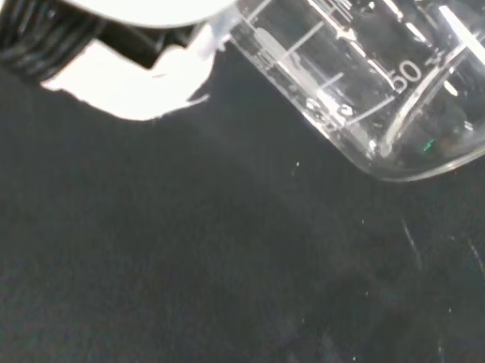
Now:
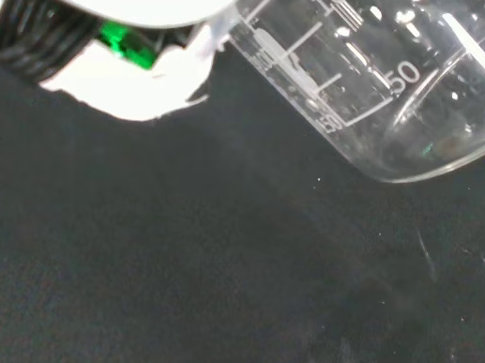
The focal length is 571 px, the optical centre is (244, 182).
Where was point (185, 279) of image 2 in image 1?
[156, 272]
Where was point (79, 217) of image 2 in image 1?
[41, 207]
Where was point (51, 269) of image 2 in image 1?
[12, 263]
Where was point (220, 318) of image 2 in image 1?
[195, 312]
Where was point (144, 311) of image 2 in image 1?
[113, 306]
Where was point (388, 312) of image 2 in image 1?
[372, 304]
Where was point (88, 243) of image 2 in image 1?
[52, 235]
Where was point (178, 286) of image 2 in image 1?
[149, 279]
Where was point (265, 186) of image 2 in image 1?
[240, 172]
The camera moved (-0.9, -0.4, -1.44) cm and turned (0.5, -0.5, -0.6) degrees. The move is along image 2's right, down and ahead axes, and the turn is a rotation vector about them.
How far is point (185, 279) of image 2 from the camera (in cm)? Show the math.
Same point in image 1: (156, 272)
Lens distortion: small
Without the rotation = (156, 272) rotated by (-0.5, 0.5, 0.6) degrees = (160, 276)
Parallax in x = 160 - 185 = -25 px
Pixels from centre = 160 - 244 = -84 px
Depth = (focal length * move right - pixels from centre * move ahead) / parallax = (571 * (-0.9) - (-84) * (-1.44)) / (-25) = (-513.9 - 120.96) / (-25) = -634.86 / (-25) = 25.4 cm
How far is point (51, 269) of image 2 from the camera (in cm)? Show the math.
Same point in image 1: (12, 263)
Lens distortion: small
Without the rotation = (12, 263) rotated by (-0.5, 0.5, 0.6) degrees = (17, 265)
Parallax in x = 17 - 51 = -34 px
Pixels from centre = 17 - 244 = -227 px
Depth = (focal length * move right - pixels from centre * move ahead) / parallax = (571 * (-0.9) - (-227) * (-1.44)) / (-34) = (-513.9 - 326.88) / (-34) = -840.78 / (-34) = 24.7 cm
